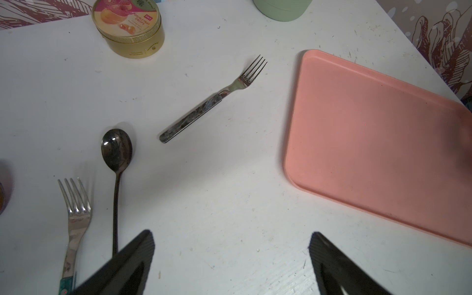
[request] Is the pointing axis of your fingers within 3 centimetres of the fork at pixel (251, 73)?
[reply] Nope
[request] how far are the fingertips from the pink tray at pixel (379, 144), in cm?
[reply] Close to 34.2 centimetres.
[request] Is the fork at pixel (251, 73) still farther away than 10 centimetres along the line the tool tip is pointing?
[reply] Yep
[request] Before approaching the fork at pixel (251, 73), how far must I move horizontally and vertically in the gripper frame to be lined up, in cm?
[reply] The in-plane displacement from the gripper axis to the fork at pixel (251, 73) amounts to 3.5 centimetres right and 5.9 centimetres up.
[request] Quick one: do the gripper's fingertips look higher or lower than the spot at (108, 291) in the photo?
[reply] In the photo, the gripper's fingertips appear higher than the spot at (108, 291).
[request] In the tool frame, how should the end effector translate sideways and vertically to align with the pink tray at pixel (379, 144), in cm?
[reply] The gripper should go 26.8 centimetres right and 5.0 centimetres down.
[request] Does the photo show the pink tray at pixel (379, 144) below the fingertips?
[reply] Nope.
